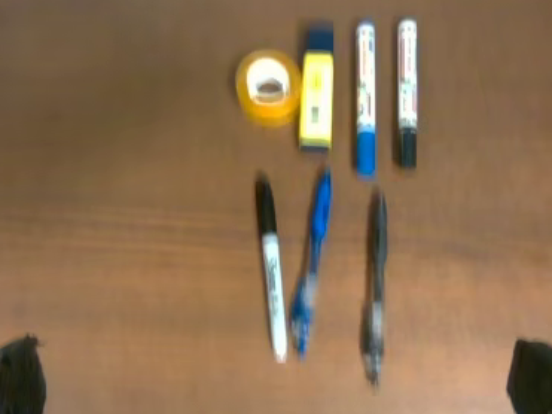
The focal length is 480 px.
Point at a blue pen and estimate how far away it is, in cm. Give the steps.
Position in the image: (304, 304)
Endpoints: (296, 348), (327, 169)
Size in pixels = √((327 - 296)² + (348 - 169)²) = 182 px
True size ≈ 13.9 cm
Distance from the camera = focal length · true size / size in pixels = 480 · 13.9 / 182 = 36.7 cm
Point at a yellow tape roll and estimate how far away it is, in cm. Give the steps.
Position in the image: (267, 73)
Endpoints: (268, 51), (268, 125)
Size in pixels = 125 - 51 = 74 px
True size ≈ 6.4 cm
Distance from the camera = focal length · true size / size in pixels = 480 · 6.4 / 74 = 41.5 cm
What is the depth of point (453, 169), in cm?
39.5
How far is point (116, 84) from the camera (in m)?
0.431
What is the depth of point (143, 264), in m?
0.378
